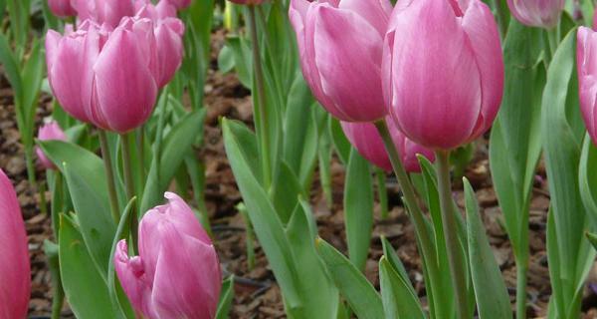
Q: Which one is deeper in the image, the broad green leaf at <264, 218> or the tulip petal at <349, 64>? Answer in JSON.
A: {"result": "broad green leaf"}
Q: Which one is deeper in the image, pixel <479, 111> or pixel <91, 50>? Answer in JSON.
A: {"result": "pixel <91, 50>"}
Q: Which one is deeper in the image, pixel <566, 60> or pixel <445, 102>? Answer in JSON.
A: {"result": "pixel <566, 60>"}
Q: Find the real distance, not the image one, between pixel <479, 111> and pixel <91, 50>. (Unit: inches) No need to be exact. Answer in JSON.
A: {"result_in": 11}
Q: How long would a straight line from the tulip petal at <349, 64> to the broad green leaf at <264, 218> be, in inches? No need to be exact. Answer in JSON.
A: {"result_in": 8}
